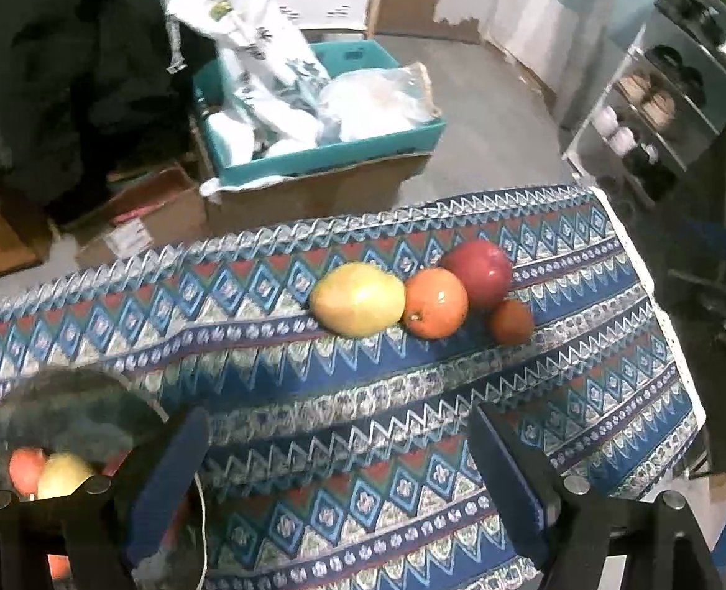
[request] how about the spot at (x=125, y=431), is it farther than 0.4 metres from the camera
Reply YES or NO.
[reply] NO
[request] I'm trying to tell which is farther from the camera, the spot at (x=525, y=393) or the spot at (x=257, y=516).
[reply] spot at (x=525, y=393)
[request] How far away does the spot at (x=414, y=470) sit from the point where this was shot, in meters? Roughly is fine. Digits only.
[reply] 0.30
